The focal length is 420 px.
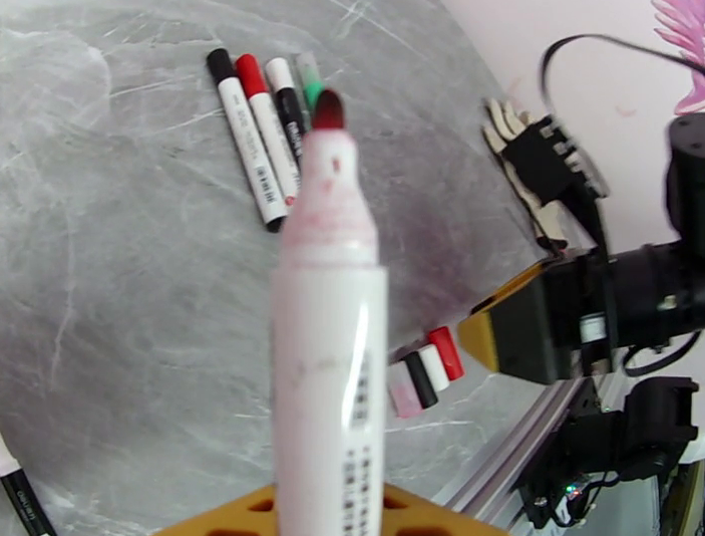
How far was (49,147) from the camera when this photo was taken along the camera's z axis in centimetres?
18.5

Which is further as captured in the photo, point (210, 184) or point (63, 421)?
point (210, 184)

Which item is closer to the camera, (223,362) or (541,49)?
(223,362)

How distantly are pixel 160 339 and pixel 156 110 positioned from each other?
0.14 meters

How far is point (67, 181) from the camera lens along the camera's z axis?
0.19 meters

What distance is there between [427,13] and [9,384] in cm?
62.1

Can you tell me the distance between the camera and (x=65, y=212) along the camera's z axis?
0.18 m

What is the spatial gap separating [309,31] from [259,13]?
5.1 centimetres

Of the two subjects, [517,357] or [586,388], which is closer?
[517,357]

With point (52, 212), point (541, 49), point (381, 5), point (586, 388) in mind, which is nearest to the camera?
point (52, 212)

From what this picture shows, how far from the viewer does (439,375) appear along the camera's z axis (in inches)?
11.07

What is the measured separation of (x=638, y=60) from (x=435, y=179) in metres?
0.43

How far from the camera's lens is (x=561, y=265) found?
21.0 centimetres

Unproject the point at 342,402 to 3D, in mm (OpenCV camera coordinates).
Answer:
(-1, 15, 45)

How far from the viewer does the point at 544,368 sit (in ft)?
0.69

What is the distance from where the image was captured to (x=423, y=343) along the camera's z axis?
29.8 cm

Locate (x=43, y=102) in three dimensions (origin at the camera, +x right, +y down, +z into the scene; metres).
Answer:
(-0.186, -0.105, 0.187)

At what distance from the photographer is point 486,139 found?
0.46 metres

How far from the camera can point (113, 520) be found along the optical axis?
0.15 m

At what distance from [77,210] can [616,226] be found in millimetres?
660

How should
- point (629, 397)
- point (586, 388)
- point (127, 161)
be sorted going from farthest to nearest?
1. point (586, 388)
2. point (629, 397)
3. point (127, 161)

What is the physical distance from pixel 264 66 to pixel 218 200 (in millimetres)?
131

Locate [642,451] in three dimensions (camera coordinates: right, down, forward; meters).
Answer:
(0.255, 0.152, 0.267)
